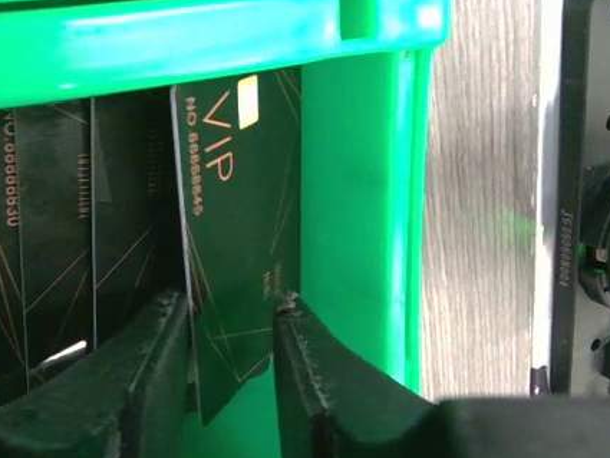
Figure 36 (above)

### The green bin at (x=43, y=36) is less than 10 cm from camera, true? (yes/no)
yes

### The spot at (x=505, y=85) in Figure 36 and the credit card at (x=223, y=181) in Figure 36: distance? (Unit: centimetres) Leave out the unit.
12.5

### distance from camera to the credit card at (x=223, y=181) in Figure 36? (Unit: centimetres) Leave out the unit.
14.0

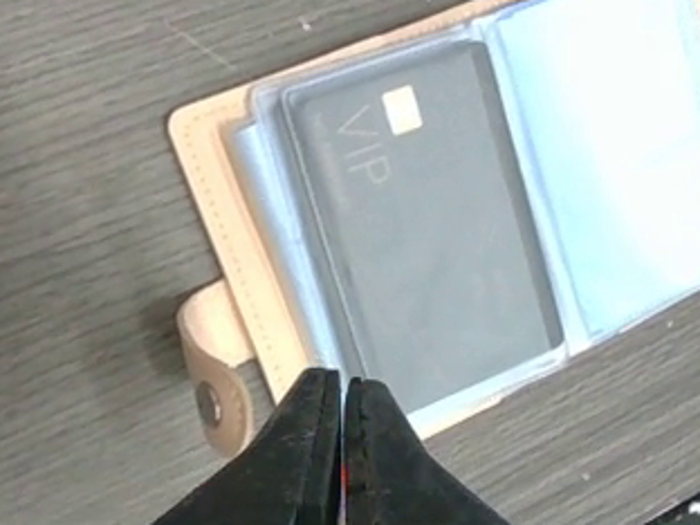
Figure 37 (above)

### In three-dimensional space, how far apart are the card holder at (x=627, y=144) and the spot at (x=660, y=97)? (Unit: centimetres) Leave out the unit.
1.6

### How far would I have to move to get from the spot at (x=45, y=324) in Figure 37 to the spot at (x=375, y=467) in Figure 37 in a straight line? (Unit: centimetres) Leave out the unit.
14.3

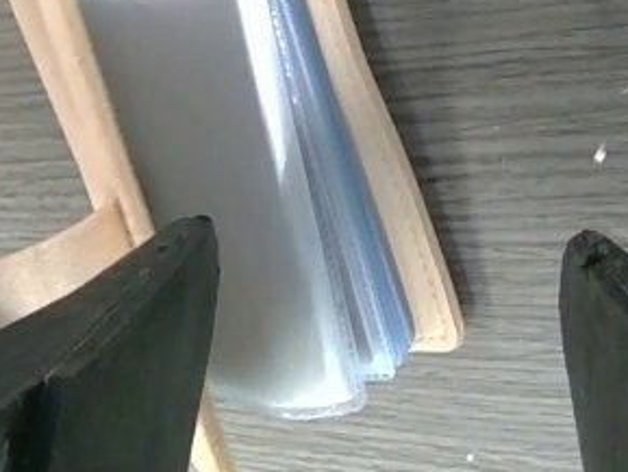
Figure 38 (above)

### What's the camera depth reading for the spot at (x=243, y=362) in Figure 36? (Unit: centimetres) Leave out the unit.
15.9

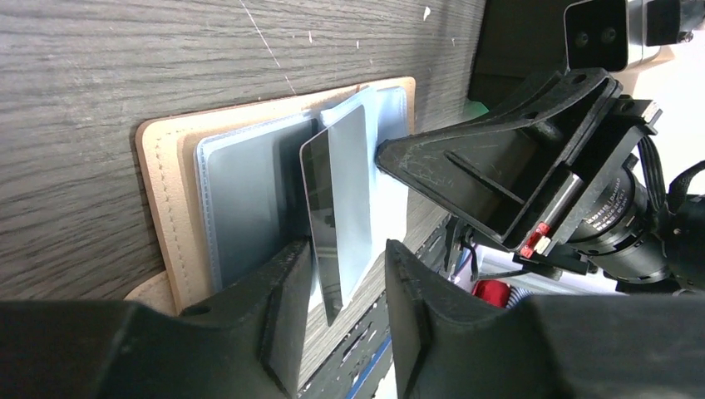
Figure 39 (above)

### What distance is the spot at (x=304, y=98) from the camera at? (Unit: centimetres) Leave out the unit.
13.4

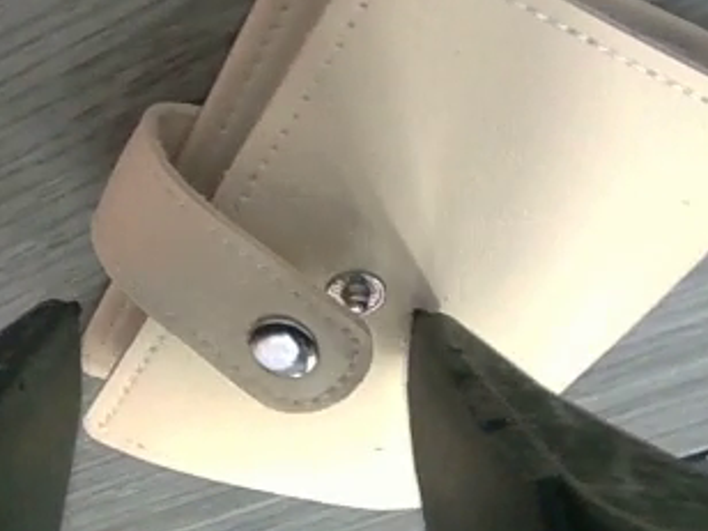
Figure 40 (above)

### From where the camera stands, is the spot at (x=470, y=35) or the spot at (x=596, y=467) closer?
spot at (x=596, y=467)

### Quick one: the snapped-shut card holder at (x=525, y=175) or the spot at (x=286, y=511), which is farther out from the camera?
spot at (x=286, y=511)

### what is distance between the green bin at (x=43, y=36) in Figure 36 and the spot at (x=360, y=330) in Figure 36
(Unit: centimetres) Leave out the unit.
11.9

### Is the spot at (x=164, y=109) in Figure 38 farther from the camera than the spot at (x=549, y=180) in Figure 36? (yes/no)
no

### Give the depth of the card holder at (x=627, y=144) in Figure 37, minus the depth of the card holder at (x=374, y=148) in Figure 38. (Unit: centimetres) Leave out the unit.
8.8

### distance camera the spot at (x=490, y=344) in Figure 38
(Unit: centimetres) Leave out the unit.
19.8

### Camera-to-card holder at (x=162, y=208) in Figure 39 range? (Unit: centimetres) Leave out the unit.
9.4

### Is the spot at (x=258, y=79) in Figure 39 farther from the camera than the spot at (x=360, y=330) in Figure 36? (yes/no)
no

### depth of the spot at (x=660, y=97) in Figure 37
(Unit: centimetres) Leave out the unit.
26.3

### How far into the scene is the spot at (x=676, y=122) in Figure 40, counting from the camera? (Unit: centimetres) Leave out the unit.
13.1

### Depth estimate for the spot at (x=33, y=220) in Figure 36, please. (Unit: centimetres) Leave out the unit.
12.9

